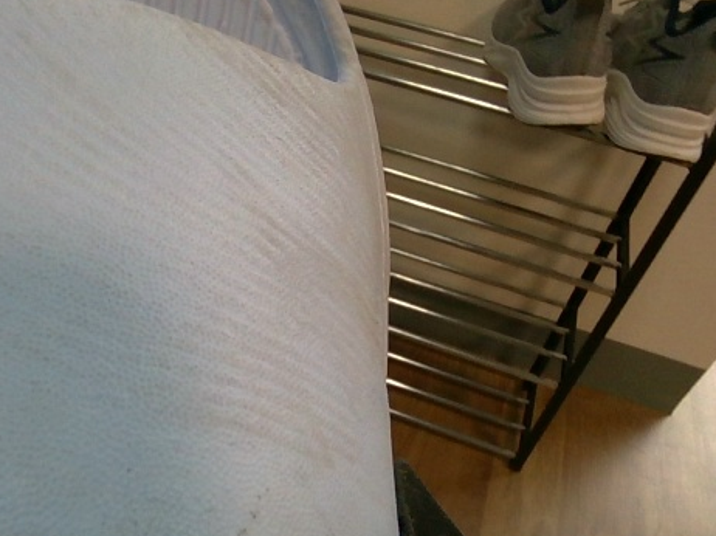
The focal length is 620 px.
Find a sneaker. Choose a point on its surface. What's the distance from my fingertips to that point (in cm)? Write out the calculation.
Where the fingertips would meet: at (371, 481), depth ≈ 10.0 cm
Sneaker: at (547, 42), depth ≈ 47.9 cm
Forward = object depth - fingertip depth = 47.9 - 10.0 = 37.9 cm
Right of the fingertips ≈ 16.8 cm
Down from the fingertips ≈ -25.8 cm
Distance = sqrt(forward^2 + right^2 + down^2) = sqrt(37.9^2 + 16.8^2 + (-25.8)^2) = 48.8 cm
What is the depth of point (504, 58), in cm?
51.4
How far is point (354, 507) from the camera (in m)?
0.073
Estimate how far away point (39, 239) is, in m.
0.062
